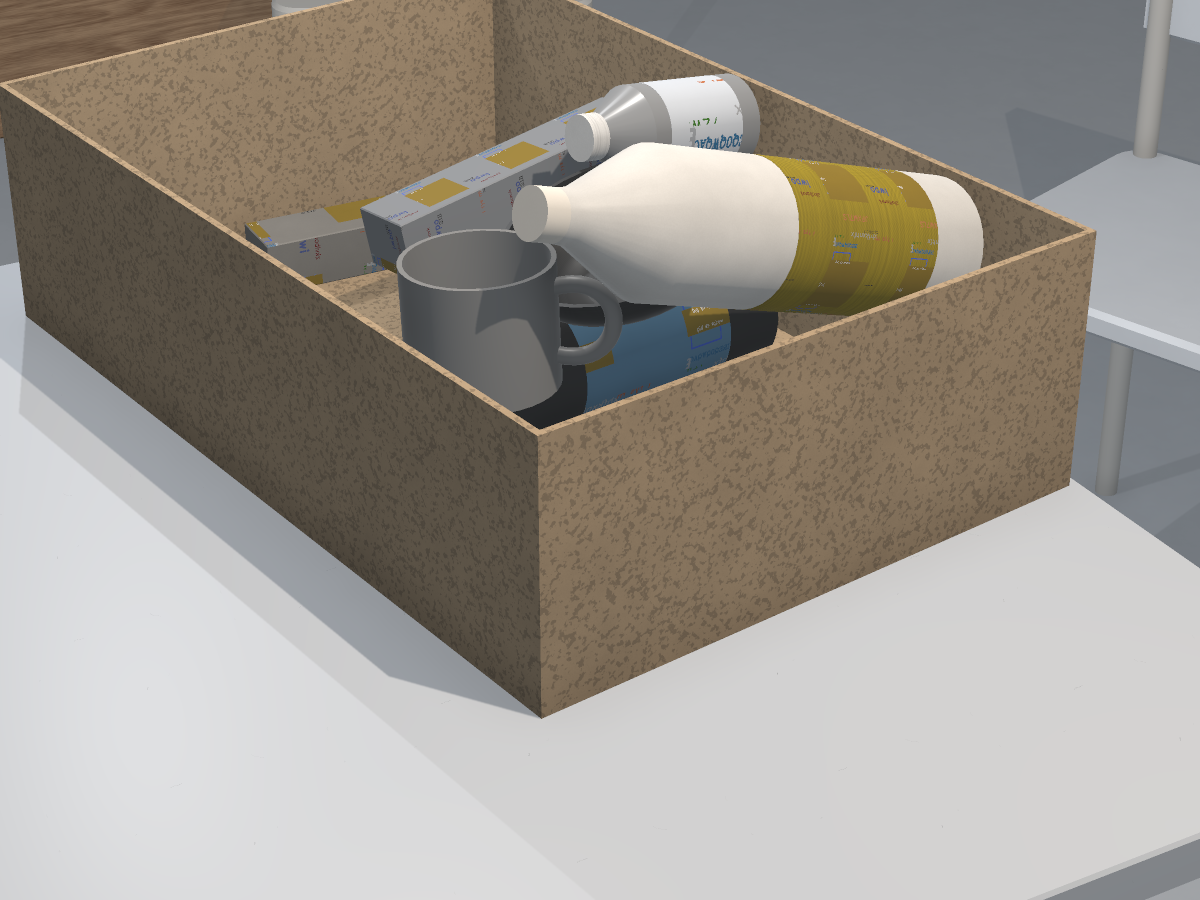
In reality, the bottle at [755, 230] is 9 centimetres wide.
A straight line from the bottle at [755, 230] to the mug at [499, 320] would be 15 centimetres long.
